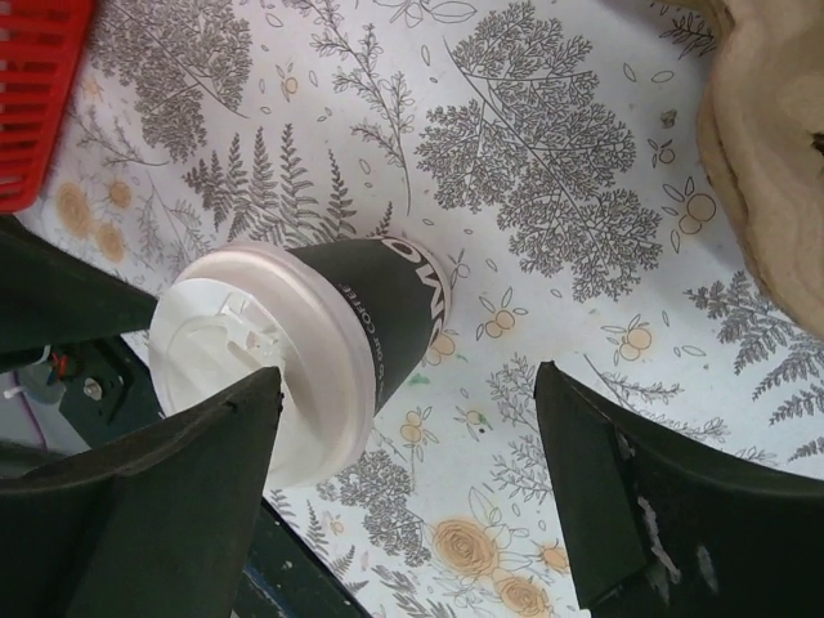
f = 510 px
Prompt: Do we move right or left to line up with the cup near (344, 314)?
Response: I'd say left.

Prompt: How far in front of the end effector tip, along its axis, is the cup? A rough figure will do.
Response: Still 2cm.

